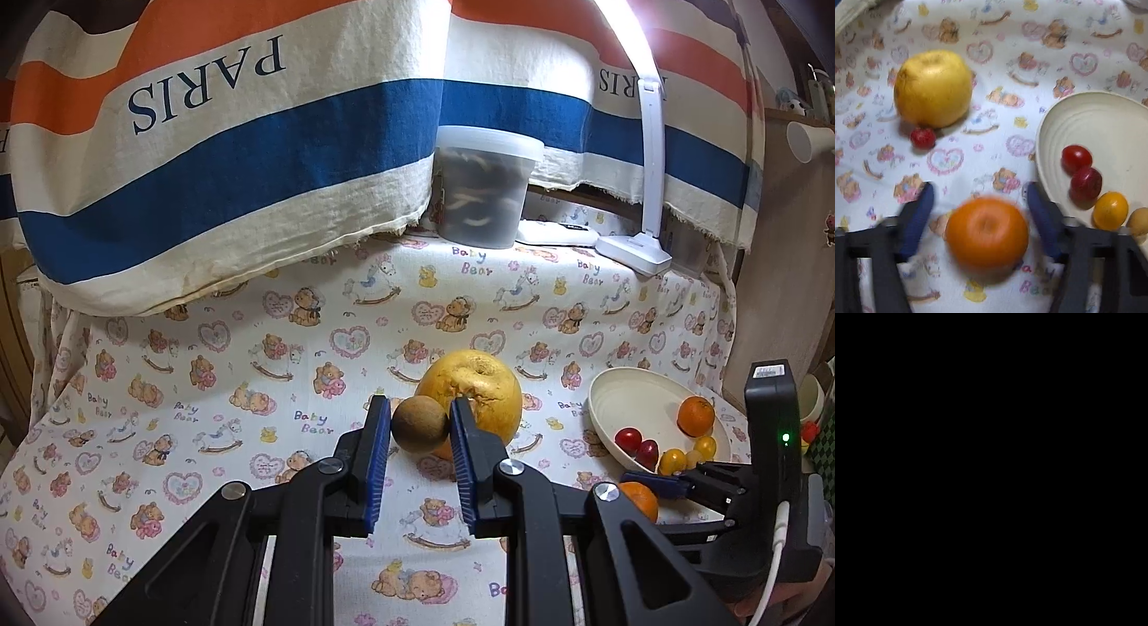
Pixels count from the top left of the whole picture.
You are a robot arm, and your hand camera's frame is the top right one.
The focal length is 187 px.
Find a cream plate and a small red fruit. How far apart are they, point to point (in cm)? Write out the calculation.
Cream plate: at (1120, 120), depth ≈ 17.7 cm
Small red fruit: at (923, 138), depth ≈ 17.6 cm
Gap across the image ≈ 22.4 cm
Depth gap = 17.7 − 17.6 = 0.1 cm
Total distance = √(gap across the image² + depth gap²) = √(22.4² + 0.1²) = 22.4 cm
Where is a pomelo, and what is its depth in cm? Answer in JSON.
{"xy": [934, 88], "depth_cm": 16.5}
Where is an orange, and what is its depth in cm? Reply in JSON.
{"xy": [987, 232], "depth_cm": 8.6}
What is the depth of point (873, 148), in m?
0.197
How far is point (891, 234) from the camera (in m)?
0.066
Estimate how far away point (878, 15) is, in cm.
20.5
